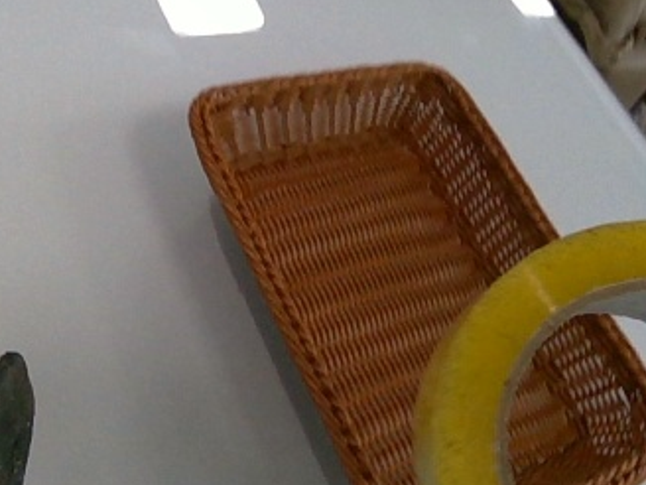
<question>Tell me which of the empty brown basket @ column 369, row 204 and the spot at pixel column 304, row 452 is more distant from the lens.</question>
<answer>the empty brown basket @ column 369, row 204</answer>
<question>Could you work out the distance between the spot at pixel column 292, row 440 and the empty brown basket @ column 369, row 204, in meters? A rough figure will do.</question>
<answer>0.20 meters</answer>
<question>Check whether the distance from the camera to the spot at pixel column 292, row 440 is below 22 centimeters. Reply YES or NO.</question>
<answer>NO</answer>
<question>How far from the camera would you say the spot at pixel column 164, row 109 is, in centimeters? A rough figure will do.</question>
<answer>60 centimeters</answer>
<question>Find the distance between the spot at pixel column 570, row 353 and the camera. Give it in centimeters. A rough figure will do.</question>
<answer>57 centimeters</answer>
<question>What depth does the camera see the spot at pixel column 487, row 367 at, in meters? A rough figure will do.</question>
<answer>0.18 meters</answer>
